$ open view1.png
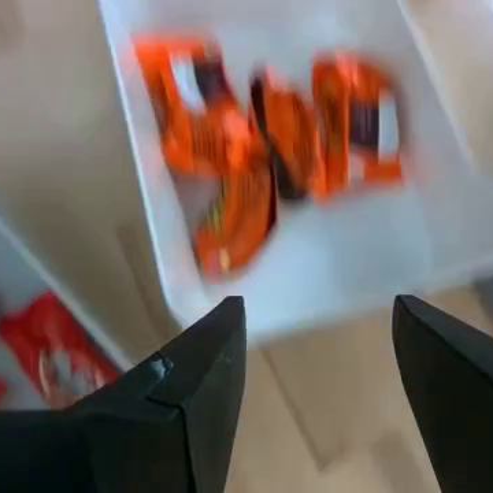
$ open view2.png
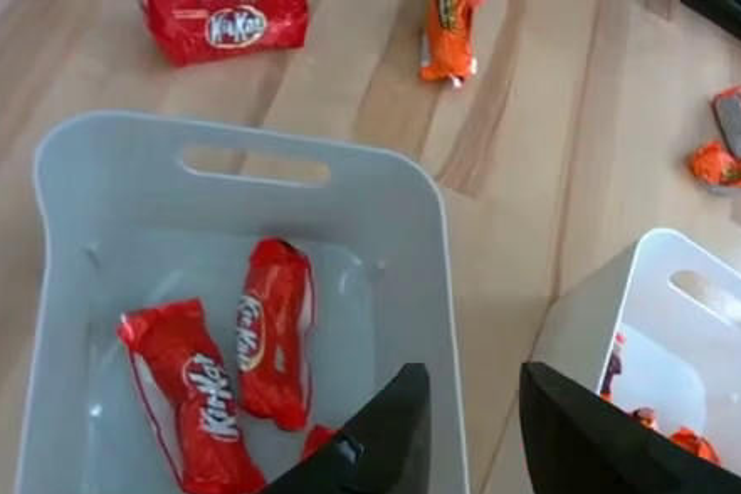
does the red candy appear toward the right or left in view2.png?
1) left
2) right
1
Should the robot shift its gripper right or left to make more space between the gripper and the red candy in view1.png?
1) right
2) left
1
